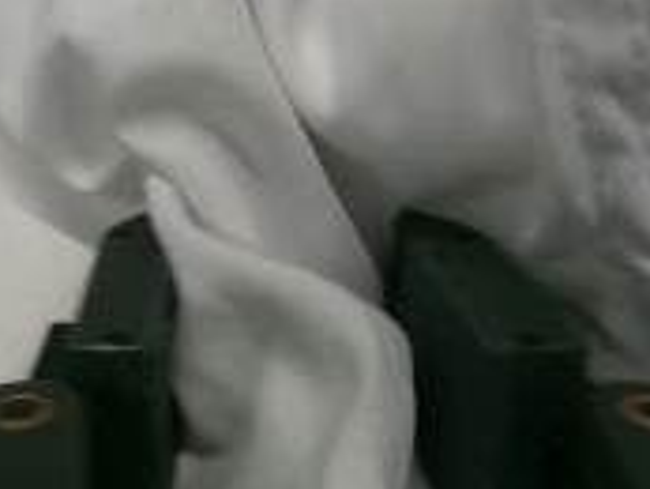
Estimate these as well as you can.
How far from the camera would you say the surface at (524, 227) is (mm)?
Looks like 88 mm.
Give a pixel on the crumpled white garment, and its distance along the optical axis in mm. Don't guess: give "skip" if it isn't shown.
(268, 1), 86 mm
